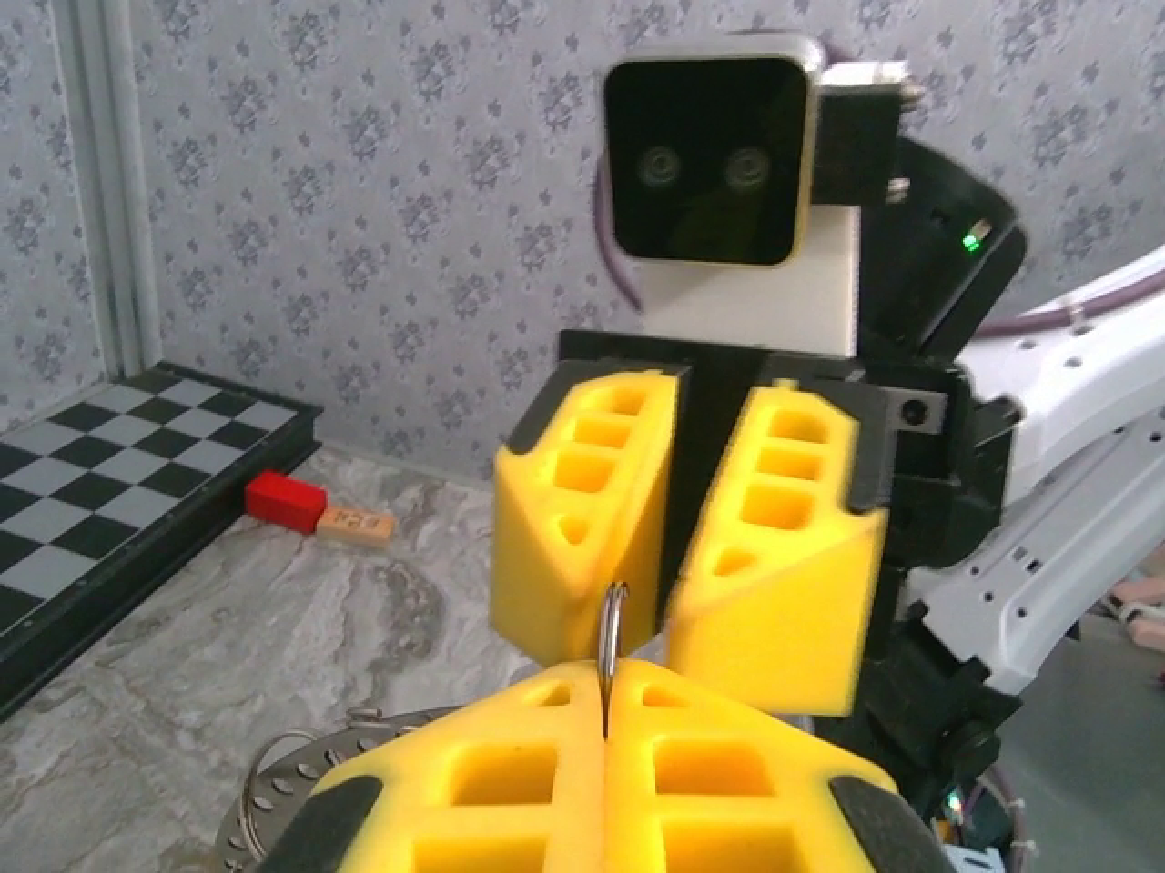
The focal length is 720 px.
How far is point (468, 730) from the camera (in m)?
0.072
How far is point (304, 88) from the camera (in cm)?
64.1
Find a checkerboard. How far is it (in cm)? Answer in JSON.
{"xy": [99, 473], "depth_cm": 55.4}
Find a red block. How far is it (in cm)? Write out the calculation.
Position in the image: (284, 501)
Edge pixels: (245, 488), (321, 514)
Size in pixels = sqrt((321 - 245)**2 + (514 - 488)**2) = 80 px
Actual size ~ 6.7 cm
Distance from the camera = focal length * actual size / size in pixels = 720 * 6.7 / 80 = 60.3 cm
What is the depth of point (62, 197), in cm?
66.4
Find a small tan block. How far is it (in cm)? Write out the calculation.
Position in the image: (350, 526)
Edge pixels: (319, 521), (391, 533)
Size in pixels = sqrt((391 - 319)**2 + (533 - 521)**2) = 73 px
Actual size ~ 6.1 cm
Distance from the camera = focal length * actual size / size in pixels = 720 * 6.1 / 73 = 60.2 cm
